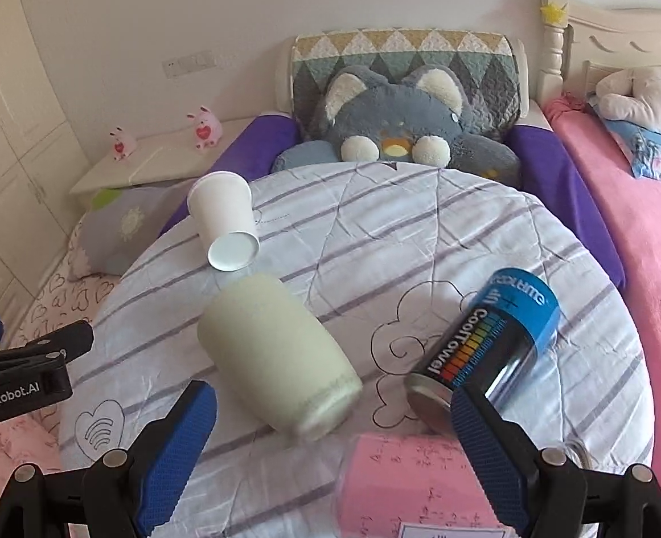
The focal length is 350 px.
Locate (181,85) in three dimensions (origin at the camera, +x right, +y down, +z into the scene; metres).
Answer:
(-0.628, -0.792, 1.252)

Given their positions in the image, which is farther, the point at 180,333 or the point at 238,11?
the point at 238,11

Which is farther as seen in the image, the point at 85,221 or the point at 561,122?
the point at 85,221

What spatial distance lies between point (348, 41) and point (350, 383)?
1040mm

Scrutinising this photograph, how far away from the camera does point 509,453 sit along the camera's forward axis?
0.068 metres

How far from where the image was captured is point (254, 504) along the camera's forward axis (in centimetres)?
19.4

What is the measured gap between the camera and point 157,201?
3.397 ft

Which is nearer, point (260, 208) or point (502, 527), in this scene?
point (502, 527)

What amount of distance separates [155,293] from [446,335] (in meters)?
0.297

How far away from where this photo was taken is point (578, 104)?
0.856m

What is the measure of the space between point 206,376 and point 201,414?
18.7 centimetres

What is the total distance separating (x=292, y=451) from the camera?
0.219 m

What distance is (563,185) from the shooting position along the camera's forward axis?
1.959 ft

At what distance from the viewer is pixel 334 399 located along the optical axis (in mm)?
190

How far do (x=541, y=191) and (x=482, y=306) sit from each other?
55.7 centimetres

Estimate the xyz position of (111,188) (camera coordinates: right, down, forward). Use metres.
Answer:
(-0.881, -0.340, 1.200)

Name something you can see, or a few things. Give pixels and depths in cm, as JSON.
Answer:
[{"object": "green cup", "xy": [276, 355], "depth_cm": 20.3}]

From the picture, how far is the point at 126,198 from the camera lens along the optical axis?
1.107 metres
